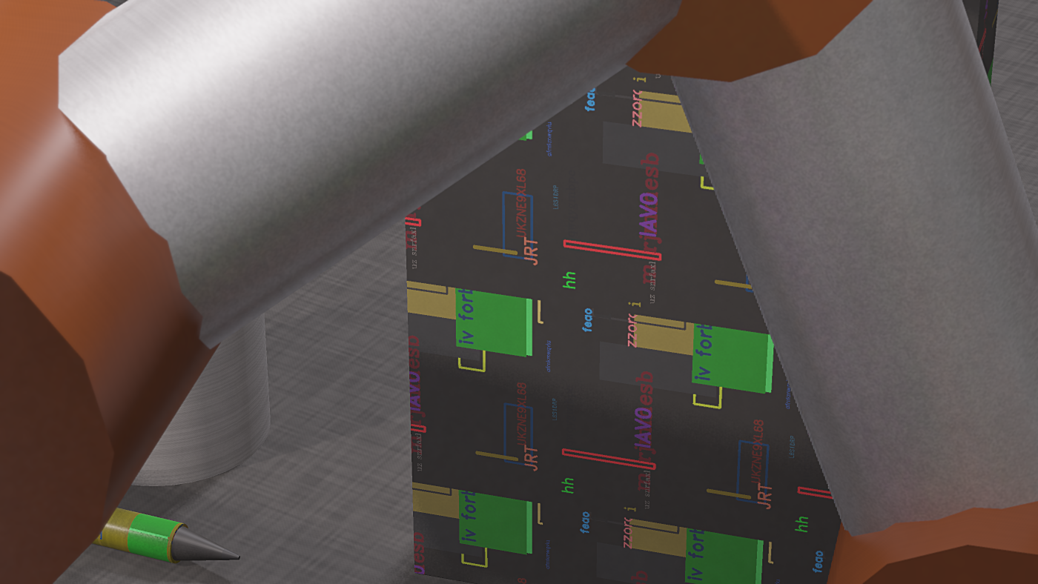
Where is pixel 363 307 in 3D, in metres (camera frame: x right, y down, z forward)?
(-0.067, 0.007, 1.183)

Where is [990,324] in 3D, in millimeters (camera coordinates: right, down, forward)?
(132, 9, 766)

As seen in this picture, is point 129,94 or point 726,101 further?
point 726,101

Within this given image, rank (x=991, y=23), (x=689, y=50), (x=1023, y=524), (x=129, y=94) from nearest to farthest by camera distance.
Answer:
1. (x=129, y=94)
2. (x=689, y=50)
3. (x=1023, y=524)
4. (x=991, y=23)

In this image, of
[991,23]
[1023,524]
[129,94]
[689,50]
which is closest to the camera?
[129,94]

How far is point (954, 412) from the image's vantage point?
77.2cm

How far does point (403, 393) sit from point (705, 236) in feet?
0.81

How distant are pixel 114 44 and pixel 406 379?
1.595 ft

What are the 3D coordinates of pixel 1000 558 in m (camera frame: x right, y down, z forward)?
(0.135, 0.075, 0.769)

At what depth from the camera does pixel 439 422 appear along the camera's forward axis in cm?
97.8

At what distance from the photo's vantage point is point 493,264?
93.9 centimetres

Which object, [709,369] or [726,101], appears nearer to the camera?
[726,101]

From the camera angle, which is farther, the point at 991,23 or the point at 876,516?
the point at 991,23

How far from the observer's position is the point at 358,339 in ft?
3.81

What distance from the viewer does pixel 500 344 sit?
954 millimetres

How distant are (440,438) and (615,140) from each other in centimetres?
14.4

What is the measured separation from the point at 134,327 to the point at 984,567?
0.897 ft

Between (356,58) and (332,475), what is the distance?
43.4 cm

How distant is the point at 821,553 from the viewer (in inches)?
37.76

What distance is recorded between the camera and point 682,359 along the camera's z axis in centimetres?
93.6

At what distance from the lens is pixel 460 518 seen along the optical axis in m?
1.00

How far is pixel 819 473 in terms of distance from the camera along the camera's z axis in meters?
0.94

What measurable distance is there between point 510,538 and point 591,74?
328 millimetres
